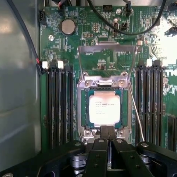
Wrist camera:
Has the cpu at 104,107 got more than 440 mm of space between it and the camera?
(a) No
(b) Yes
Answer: (a) No
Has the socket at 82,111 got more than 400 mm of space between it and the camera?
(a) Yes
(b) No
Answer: (b) No
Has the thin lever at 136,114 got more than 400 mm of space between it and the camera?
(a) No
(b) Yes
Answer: (a) No
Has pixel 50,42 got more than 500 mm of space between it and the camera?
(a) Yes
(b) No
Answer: (b) No
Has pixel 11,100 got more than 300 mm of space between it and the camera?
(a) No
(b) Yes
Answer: (a) No
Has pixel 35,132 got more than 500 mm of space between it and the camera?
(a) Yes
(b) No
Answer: (b) No
